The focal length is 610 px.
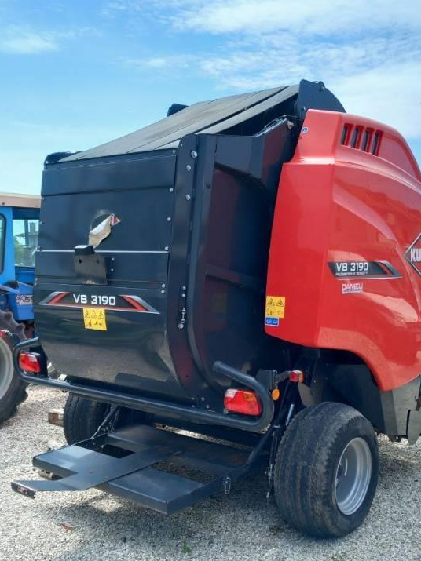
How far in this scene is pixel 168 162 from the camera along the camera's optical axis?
11.1ft

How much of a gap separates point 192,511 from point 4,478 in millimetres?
1512

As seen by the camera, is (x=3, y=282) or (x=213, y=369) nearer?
(x=213, y=369)

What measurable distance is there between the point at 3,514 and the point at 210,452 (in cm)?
135

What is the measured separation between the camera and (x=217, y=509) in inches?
154

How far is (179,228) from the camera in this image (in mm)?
3294

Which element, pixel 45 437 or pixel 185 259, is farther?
pixel 45 437

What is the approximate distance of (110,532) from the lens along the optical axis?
3.58 m

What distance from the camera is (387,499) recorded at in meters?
4.19

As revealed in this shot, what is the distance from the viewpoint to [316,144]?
3.67m

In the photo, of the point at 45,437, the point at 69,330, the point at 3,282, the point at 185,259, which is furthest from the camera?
the point at 3,282

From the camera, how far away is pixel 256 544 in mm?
3456

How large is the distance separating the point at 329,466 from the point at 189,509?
3.53ft

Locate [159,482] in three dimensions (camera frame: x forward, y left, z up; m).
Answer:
(3.49, 0.29, -1.17)

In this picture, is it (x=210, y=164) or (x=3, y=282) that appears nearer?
(x=210, y=164)

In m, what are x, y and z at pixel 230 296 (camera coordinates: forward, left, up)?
(3.52, -0.12, -0.09)

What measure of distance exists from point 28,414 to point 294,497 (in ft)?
12.3

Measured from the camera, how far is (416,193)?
14.5ft

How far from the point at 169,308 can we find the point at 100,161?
1109 millimetres

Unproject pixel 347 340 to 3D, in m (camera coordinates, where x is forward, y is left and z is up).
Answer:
(3.67, -0.83, -0.36)

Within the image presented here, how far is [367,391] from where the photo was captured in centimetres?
412

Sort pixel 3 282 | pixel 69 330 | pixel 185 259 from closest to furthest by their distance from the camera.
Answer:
1. pixel 185 259
2. pixel 69 330
3. pixel 3 282

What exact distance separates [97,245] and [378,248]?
1.75 m
